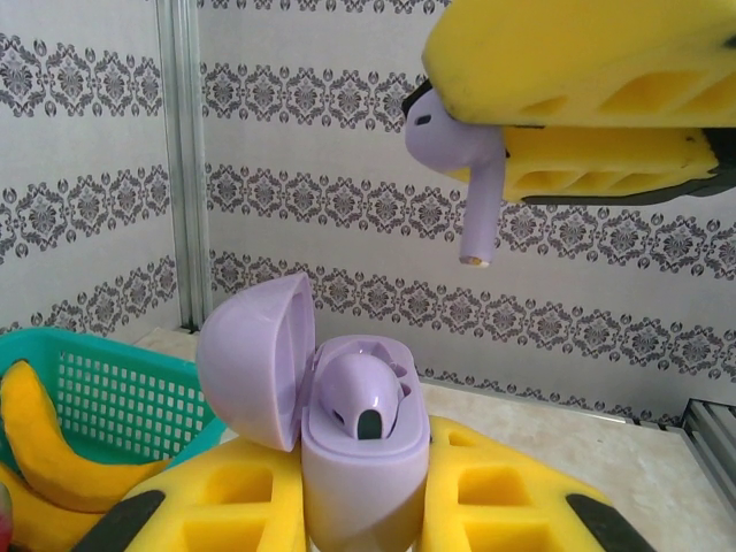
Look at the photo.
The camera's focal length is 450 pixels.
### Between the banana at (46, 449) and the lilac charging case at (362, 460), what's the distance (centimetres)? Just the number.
38.7

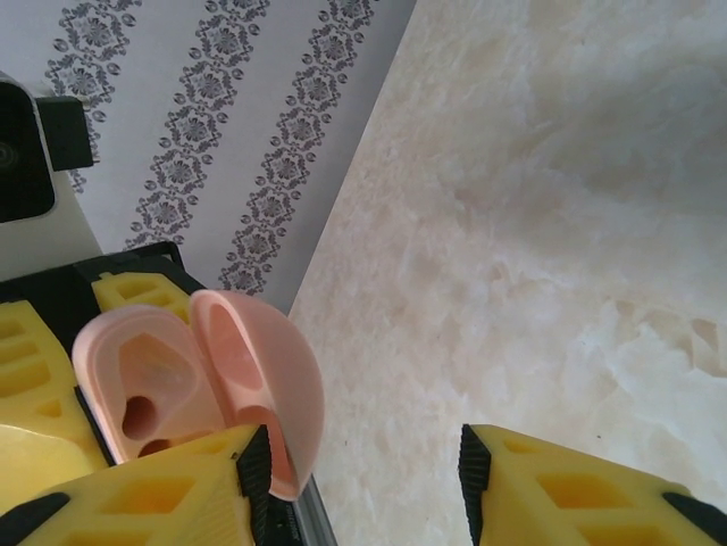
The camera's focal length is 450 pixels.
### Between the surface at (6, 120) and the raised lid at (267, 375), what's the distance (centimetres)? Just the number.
11.3

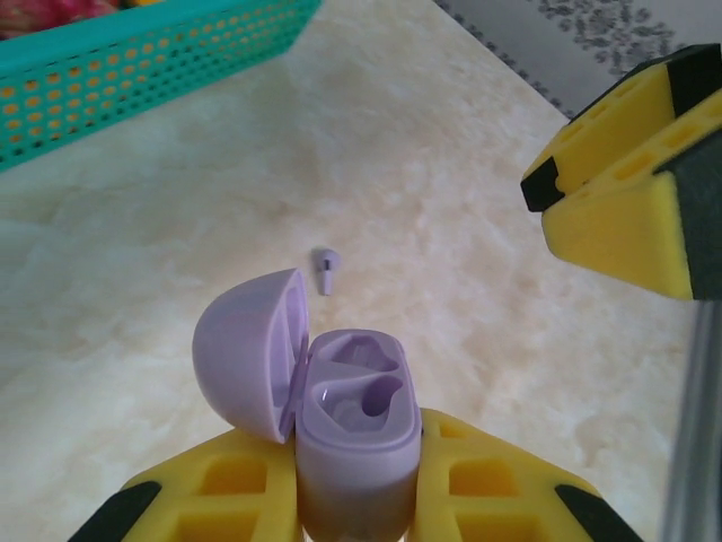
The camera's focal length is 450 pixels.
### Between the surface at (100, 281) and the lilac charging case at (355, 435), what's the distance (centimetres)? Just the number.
23.1

